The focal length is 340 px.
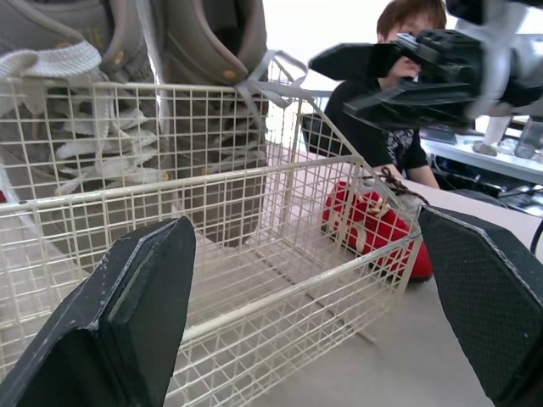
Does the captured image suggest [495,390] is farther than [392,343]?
No

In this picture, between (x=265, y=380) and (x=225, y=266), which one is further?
(x=225, y=266)

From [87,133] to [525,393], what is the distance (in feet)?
0.803

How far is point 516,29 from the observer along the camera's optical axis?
0.214 m

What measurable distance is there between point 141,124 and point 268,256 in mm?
194

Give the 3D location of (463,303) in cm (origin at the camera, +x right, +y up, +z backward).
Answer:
(4.4, -2.4, -7.6)

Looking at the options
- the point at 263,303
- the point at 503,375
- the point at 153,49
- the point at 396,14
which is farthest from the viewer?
the point at 396,14

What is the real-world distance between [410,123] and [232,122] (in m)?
0.149

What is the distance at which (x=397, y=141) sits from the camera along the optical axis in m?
1.062

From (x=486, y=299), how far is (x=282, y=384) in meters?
0.192

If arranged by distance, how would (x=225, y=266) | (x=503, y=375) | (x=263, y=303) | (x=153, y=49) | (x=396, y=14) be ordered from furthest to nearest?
(x=396, y=14), (x=225, y=266), (x=153, y=49), (x=263, y=303), (x=503, y=375)

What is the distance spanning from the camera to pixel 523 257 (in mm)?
65

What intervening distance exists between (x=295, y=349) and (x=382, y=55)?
0.238 meters

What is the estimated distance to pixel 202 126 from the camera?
11.22 inches

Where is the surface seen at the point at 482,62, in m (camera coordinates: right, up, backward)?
(0.135, 0.090, -0.214)

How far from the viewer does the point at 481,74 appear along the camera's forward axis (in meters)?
0.212

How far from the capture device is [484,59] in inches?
8.44

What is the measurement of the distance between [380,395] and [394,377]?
0.86 inches

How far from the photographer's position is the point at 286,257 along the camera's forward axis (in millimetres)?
381

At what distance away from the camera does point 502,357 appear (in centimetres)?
6.4

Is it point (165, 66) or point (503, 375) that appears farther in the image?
point (165, 66)

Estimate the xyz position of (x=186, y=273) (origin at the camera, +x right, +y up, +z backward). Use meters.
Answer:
(-0.023, -0.019, -0.088)

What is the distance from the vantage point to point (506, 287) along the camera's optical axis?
0.063 meters
